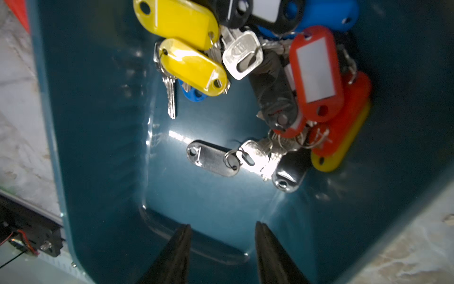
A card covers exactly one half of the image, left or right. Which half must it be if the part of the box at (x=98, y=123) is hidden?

Left.

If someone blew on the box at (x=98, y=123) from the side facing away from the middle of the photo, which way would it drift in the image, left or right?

Right.

